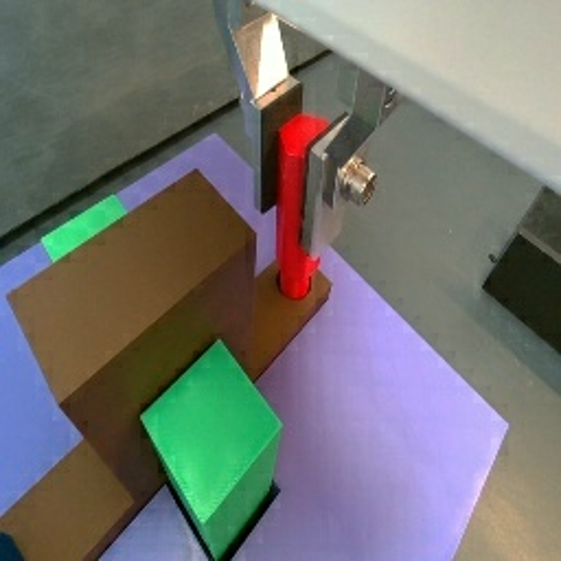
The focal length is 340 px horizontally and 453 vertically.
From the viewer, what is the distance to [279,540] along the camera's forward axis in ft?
0.445

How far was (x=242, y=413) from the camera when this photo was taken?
10.1 centimetres

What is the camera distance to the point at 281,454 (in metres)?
0.151

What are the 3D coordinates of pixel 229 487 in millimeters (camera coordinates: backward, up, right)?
(-91, -41, -12)

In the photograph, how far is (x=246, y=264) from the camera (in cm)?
10.7

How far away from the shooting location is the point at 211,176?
9.16 inches

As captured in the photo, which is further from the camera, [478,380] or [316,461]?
[478,380]

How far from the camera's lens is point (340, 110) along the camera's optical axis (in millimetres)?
383

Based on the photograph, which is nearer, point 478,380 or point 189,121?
point 478,380

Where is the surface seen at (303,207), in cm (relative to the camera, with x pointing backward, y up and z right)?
(-13.9, 2.3, 1.2)

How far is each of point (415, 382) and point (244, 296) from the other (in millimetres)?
106

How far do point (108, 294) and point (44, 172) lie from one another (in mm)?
239

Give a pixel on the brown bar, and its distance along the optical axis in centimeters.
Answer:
[143, 307], 8.7 centimeters

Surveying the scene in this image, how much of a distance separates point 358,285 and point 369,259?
9.0 cm

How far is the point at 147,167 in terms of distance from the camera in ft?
1.030

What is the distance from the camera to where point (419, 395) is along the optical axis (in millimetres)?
170

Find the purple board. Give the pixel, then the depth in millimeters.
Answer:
(397, 417), 163 millimeters

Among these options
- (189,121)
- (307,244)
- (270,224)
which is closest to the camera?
(307,244)

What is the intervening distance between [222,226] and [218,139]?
16.4 centimetres
